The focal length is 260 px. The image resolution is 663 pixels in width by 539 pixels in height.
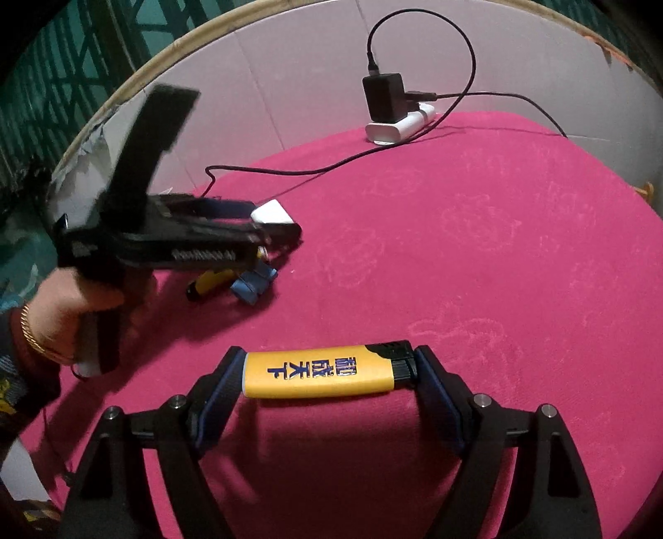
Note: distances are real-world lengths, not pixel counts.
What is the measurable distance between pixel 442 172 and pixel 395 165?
0.054 metres

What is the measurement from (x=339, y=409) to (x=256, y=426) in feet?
0.157

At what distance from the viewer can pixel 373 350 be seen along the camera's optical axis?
111 millimetres

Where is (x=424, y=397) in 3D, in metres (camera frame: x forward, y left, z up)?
(0.095, -0.041, -0.050)

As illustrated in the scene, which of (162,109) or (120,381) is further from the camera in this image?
(120,381)

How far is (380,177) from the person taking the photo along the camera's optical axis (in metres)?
0.244

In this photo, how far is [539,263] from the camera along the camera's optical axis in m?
0.125

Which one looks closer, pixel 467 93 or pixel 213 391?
pixel 213 391

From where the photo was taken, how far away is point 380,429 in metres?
0.102

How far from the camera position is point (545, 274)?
119 mm

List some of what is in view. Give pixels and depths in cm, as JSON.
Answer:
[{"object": "white power strip", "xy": [400, 126], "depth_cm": 27.2}, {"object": "desk", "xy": [476, 257], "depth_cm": 14.6}, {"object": "yellow lighter", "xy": [319, 376], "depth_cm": 10.3}, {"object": "black adapter", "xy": [383, 97], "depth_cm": 25.0}]

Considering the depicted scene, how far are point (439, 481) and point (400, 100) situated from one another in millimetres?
369

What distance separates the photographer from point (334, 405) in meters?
0.117

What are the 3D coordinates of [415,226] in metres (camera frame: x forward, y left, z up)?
(0.181, -0.065, 0.040)

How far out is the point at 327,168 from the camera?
28.5 centimetres

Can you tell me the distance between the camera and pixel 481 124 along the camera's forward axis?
0.285m

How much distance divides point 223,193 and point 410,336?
34.4 centimetres

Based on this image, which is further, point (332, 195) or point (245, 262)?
point (332, 195)
